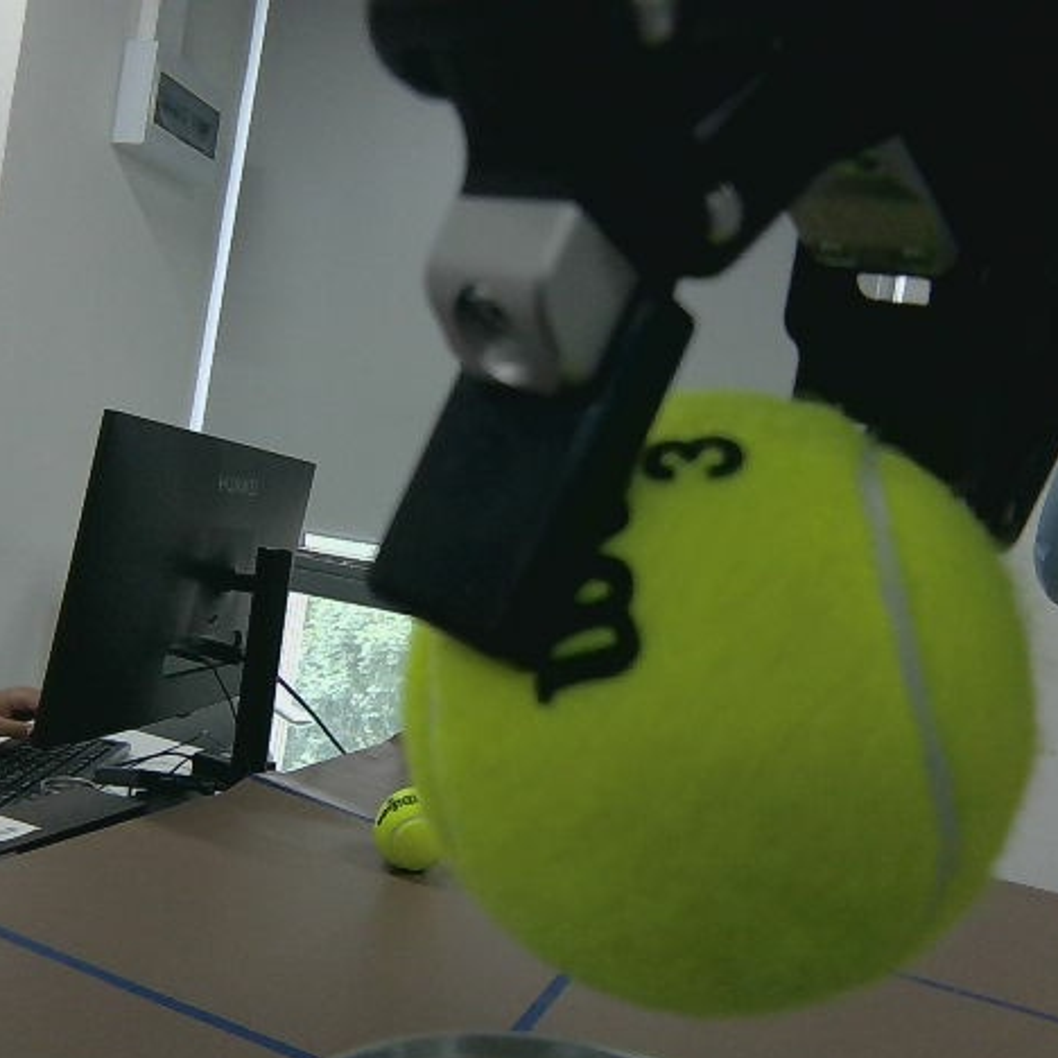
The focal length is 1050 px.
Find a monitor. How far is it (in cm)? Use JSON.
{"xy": [191, 521], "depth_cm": 111.7}
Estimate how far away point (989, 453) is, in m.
0.150
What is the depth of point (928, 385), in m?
0.151
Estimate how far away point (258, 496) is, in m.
1.267
